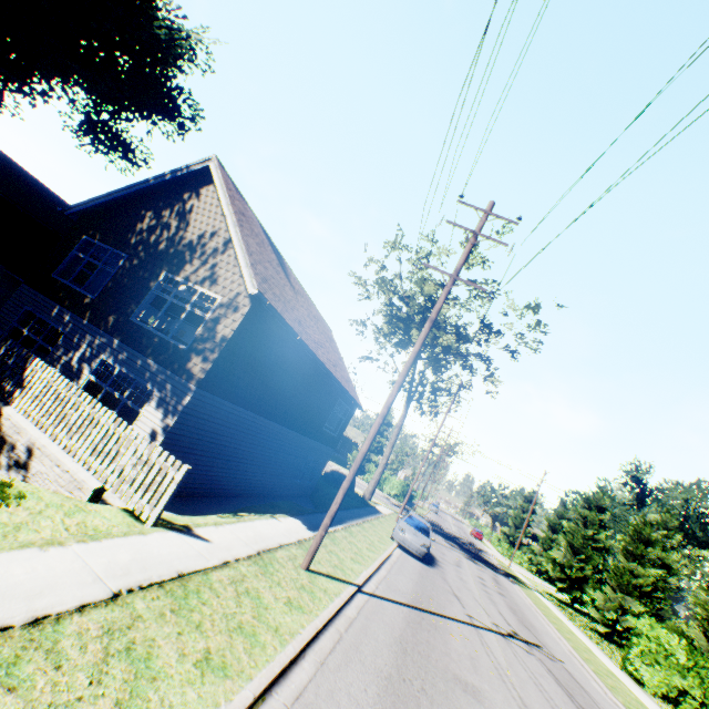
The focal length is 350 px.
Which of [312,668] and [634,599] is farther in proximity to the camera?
[634,599]

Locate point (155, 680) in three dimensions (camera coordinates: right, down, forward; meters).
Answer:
(-2.10, 3.45, 3.75)

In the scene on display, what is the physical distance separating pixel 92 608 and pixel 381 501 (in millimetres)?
33173

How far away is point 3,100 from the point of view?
84.4ft

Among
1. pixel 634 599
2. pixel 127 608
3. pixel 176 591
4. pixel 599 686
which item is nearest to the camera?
pixel 127 608

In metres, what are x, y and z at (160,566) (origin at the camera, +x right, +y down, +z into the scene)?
(-3.12, 3.41, 5.70)

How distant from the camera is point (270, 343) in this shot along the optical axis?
13.1 metres

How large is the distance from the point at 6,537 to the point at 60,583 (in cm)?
115

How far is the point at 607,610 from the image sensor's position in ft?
86.8

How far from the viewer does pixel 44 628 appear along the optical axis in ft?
12.0

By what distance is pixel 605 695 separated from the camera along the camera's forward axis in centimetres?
1266

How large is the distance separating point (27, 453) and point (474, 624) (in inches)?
561

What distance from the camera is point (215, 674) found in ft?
13.9

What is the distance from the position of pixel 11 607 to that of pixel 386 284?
29604 millimetres

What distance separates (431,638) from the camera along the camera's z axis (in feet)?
29.8

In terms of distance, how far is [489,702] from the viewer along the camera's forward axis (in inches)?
293

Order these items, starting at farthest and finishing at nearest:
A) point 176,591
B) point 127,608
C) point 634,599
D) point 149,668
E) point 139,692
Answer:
point 634,599, point 176,591, point 127,608, point 149,668, point 139,692

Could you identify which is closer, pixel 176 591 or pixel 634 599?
pixel 176 591

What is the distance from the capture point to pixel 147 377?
1120 centimetres

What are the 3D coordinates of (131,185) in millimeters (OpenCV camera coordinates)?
(-9003, -6813, 14297)

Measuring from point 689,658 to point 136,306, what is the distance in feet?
95.2

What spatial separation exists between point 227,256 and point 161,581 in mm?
9899

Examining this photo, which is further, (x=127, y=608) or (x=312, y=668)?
(x=312, y=668)
